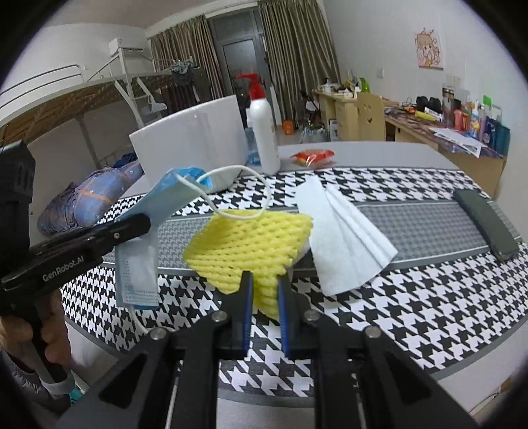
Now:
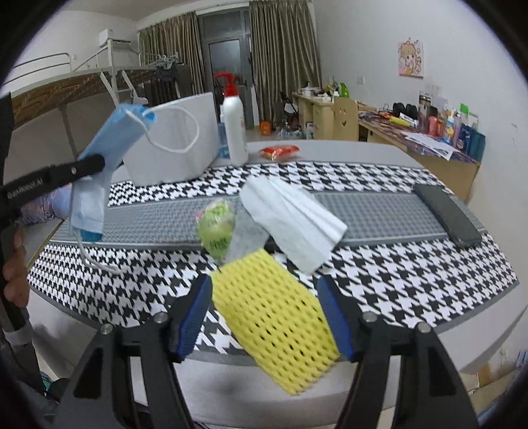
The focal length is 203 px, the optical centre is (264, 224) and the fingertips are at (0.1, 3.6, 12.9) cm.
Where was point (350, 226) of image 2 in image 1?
[398, 245]
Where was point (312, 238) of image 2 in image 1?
[362, 260]
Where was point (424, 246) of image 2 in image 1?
[469, 263]
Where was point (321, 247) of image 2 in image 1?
[371, 271]
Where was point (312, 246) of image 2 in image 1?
[361, 270]
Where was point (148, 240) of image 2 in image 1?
[178, 264]
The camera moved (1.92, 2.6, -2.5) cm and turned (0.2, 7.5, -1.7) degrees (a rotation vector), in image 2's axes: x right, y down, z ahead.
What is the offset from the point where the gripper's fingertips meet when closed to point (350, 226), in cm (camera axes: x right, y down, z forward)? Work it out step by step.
Same point in image 1: (398, 245)
Lens distortion: too large to triangulate
Depth ≈ 24.2 cm
Right of the camera ≈ 11.0 cm
Down from the camera ≈ 0.3 cm
From the fingertips = (right, down, depth) − fingertips = (11.0, 0.3, 24.2) − (0.1, 3.6, 12.9) = (10.9, -3.3, 11.3) cm
Between the fingers? no
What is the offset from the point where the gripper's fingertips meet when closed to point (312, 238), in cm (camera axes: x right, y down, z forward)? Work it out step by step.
Same point in image 1: (362, 260)
Lens distortion: too large to triangulate
Depth ≈ 19.6 cm
Right of the camera ≈ 4.8 cm
Down from the camera ≈ 1.3 cm
From the fingertips = (right, down, depth) − fingertips = (4.8, 1.3, 19.6) − (0.1, 3.6, 12.9) = (4.7, -2.3, 6.7) cm
Between the fingers? no
